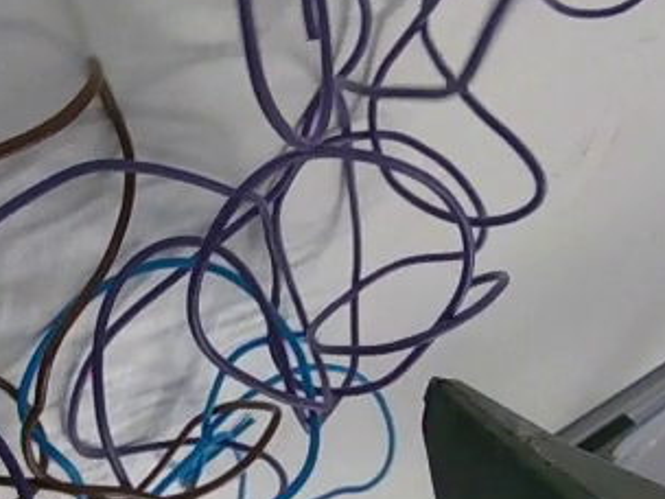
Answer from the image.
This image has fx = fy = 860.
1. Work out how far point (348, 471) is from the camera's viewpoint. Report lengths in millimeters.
approximately 307 millimeters
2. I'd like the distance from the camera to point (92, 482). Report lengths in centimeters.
approximately 18.7 centimeters
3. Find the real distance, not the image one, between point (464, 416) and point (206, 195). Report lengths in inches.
approximately 2.3 inches
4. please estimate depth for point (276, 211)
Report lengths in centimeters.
approximately 17.2 centimeters
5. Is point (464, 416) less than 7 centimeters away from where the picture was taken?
no
